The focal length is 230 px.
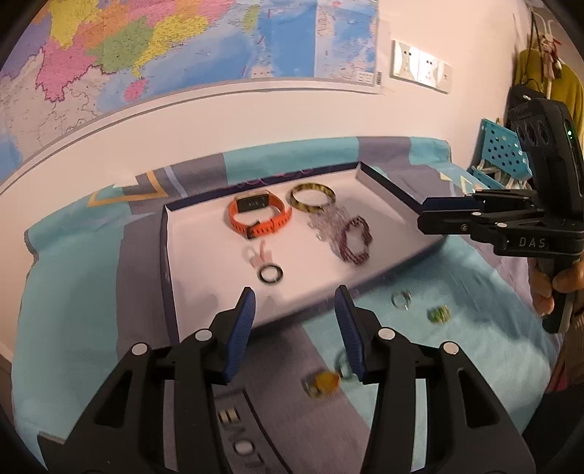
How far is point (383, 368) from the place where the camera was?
6.2 centimetres

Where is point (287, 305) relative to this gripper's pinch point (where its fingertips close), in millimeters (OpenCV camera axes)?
(-5, 25, 54)

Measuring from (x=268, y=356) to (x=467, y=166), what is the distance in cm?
97.0

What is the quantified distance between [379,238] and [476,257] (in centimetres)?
14.7

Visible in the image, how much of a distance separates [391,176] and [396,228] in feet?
0.46

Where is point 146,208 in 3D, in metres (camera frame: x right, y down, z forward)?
(-0.231, -0.043, 0.294)

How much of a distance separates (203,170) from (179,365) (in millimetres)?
303

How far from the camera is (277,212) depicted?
0.28 metres

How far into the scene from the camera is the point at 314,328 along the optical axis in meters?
0.17

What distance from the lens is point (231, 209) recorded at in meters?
0.25

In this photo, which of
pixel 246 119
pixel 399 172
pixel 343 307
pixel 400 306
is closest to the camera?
pixel 343 307

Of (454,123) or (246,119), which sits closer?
(246,119)

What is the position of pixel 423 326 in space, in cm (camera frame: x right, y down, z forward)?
(11.6, 8.2, 16.6)

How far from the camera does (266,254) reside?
22.3cm

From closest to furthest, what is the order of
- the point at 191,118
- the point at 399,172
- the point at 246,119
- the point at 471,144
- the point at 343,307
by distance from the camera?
the point at 343,307, the point at 191,118, the point at 246,119, the point at 399,172, the point at 471,144

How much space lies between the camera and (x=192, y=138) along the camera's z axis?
288 mm

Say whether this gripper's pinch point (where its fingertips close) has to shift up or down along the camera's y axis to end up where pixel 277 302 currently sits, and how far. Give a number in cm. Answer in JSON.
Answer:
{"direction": "down", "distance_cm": 2.2}

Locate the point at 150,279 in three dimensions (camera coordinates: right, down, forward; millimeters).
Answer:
(-146, 45, 192)

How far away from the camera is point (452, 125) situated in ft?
1.65

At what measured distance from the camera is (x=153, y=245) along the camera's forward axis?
0.23 metres

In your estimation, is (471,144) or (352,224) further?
(471,144)

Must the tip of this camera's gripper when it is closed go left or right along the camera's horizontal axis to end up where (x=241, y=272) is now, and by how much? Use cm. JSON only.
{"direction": "left", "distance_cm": 5.0}

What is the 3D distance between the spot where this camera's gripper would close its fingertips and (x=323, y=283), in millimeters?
77

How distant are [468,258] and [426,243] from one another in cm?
6.6

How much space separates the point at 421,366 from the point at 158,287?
0.22 m

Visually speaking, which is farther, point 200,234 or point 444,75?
point 444,75

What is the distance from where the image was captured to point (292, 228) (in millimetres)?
255
